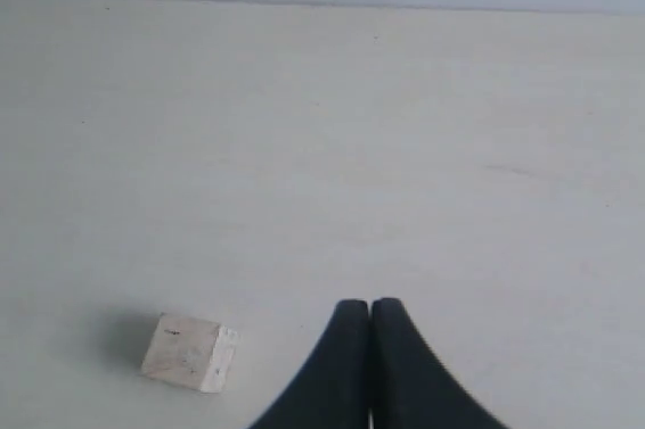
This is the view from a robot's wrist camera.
[request] What is the two-direction offset between the gripper axis and the small cube? I need it in cm.
[reply] left by 10.2 cm / down by 13.6 cm
[request] The small cube: still ahead of the fingertips after they advance 40 cm in the direction they face? Write 1 for yes and 0 for no.
[reply] 0
